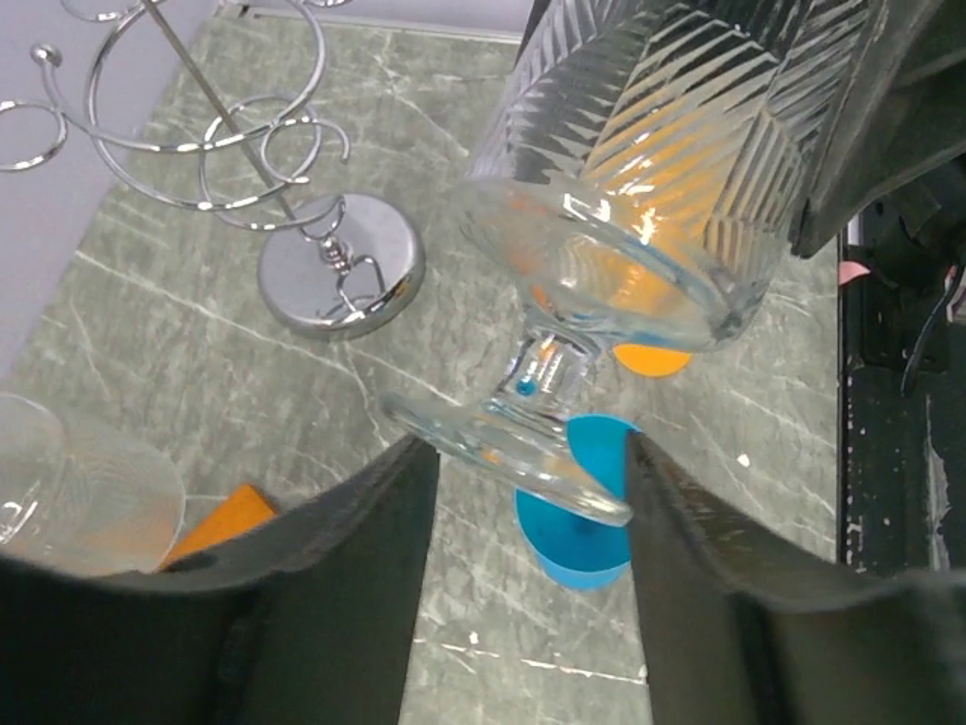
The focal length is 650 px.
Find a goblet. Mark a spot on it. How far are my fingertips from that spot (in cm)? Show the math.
Where the fingertips would meet: pixel (530, 443), depth ≈ 14.9 cm
Goblet: pixel (631, 189), depth ≈ 11.0 cm
Ahead = object depth − fingertip depth = 11.0 − 14.9 = -3.9 cm
Right of the fingertips ≈ 1.9 cm
Down from the fingertips ≈ -4.7 cm
Distance = √(ahead² + right² + down²) = √((-3.9)² + 1.9² + (-4.7)²) = 6.4 cm
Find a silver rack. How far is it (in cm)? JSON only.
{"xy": [343, 233], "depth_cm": 58.9}
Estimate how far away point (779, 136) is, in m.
0.114
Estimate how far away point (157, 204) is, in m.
0.631
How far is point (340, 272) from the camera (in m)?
0.571
